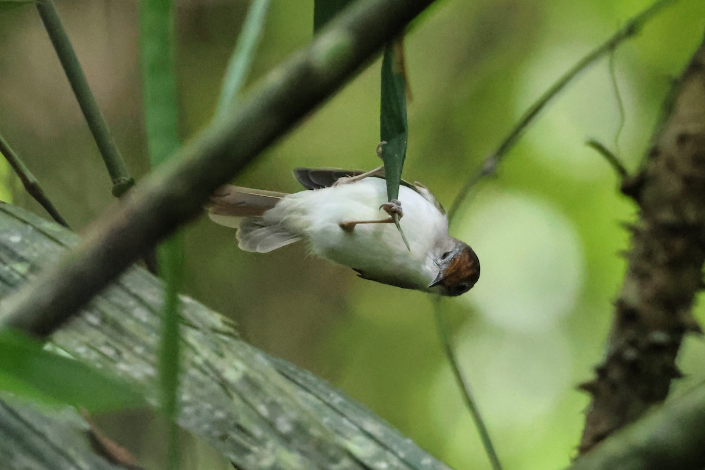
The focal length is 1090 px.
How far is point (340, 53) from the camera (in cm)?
19.9
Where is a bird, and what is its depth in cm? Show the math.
Location: (355, 228)
Endpoints: (212, 194), (477, 258)
Span in pixels = sqrt((477 - 212)^2 + (258 - 194)^2) = 273 px
True span: about 10.2 cm
Depth = focal length * true span / span in pixels = 1090 * 10.2 / 273 = 40.7 cm
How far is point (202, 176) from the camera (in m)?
0.196
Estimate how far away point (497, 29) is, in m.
0.560
